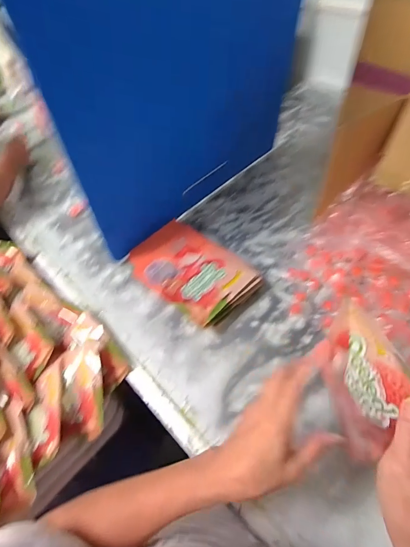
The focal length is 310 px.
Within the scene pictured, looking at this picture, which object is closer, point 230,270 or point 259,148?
point 230,270

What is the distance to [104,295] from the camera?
26.91 inches

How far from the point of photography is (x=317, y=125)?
3.351 feet

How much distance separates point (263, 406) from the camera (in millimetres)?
328

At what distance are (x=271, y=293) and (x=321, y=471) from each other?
1.026ft

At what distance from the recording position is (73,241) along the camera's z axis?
31.10 inches

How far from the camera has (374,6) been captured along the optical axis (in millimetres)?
671

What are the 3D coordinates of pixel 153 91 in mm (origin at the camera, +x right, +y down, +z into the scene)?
(-106, -373, 637)

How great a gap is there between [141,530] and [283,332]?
390 millimetres

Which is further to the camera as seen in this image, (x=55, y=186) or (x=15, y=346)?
(x=55, y=186)

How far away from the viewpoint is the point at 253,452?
1.017 ft

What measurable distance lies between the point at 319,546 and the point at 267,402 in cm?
25.2

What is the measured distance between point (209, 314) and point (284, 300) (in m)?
0.158

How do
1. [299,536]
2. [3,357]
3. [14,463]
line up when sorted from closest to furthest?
[299,536] < [14,463] < [3,357]

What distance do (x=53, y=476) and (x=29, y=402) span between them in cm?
13.0

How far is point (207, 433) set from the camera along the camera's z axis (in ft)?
1.658

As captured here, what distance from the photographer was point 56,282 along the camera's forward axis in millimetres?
698

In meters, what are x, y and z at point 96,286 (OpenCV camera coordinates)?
(-0.244, 0.030, 0.699)

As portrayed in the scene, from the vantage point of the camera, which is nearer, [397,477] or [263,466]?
[397,477]

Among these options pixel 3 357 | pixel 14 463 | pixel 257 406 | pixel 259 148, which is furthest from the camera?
pixel 259 148

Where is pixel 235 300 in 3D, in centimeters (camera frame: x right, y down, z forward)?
(5.9, 5.1, 60.1)

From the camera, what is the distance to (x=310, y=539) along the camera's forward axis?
0.417m

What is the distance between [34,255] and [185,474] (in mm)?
642
